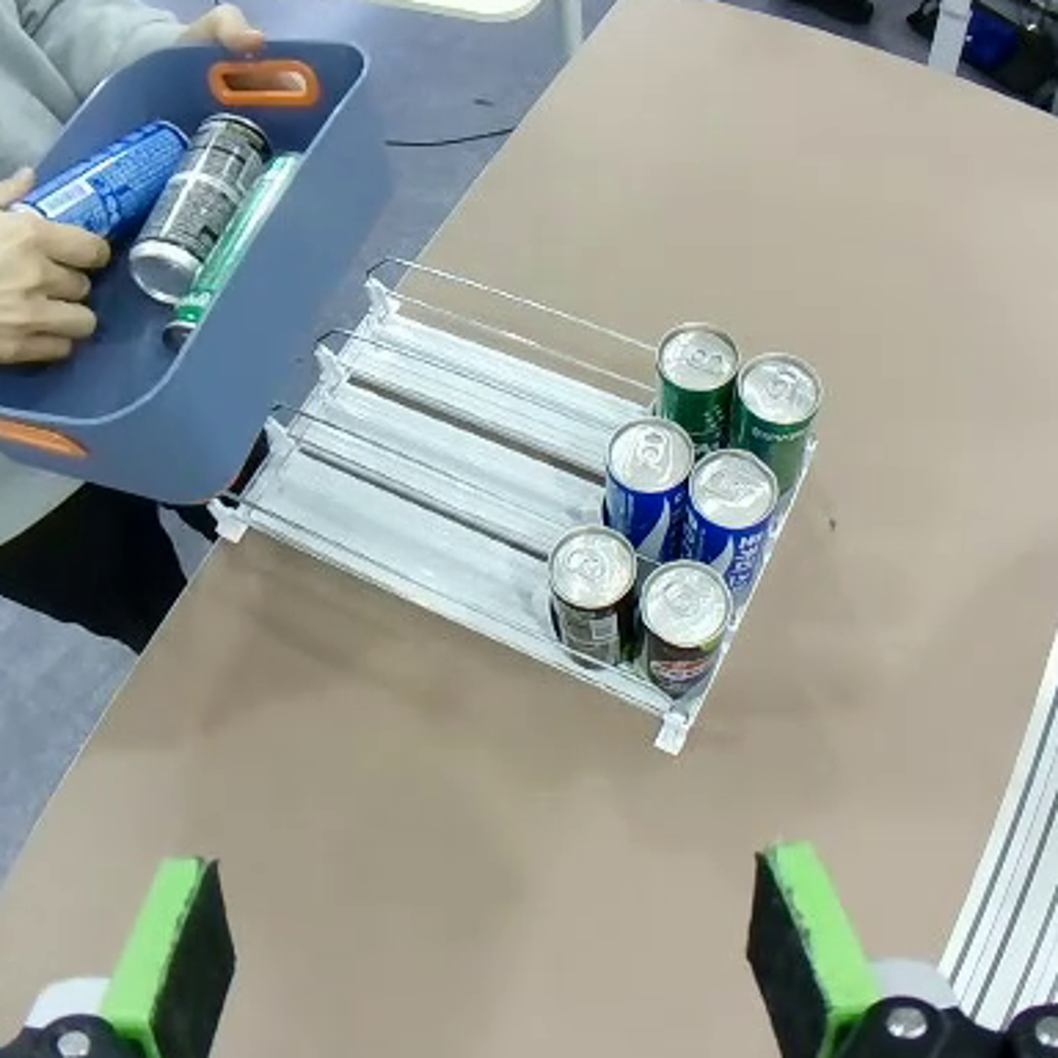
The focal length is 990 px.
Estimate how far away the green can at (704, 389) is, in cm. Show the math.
Actual size ≈ 4.6 cm
Endpoints: (659, 389), (734, 389)
Size in pixels = 734 - 659 = 75 px
Depth = focal length × actual size / size in pixels = 990 × 4.6 / 75 = 60.7 cm
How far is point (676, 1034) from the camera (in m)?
0.562
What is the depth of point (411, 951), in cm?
60.1
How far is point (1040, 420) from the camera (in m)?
0.706
